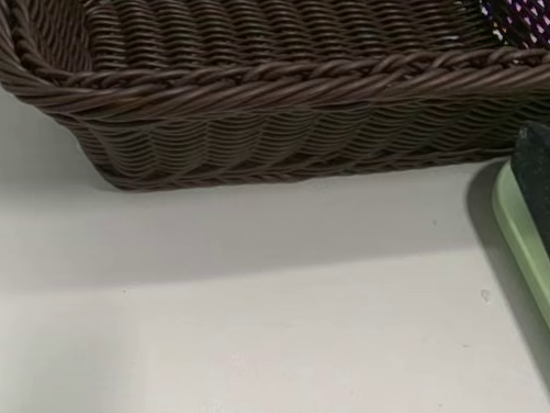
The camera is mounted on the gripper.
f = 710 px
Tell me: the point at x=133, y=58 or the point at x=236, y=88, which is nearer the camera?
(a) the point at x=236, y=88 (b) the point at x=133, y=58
a
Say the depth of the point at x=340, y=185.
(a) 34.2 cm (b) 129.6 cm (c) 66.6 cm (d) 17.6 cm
a
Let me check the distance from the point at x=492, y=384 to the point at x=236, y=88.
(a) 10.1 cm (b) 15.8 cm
b
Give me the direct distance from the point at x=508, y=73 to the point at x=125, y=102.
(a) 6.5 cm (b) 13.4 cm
b
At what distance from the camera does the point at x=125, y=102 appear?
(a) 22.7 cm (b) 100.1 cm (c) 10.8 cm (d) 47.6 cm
a
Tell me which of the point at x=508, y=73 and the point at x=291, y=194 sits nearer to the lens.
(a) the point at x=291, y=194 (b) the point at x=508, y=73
b
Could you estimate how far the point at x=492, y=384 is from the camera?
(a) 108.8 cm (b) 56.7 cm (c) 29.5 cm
c
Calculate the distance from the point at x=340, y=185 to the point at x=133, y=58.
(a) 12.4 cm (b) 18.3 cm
a
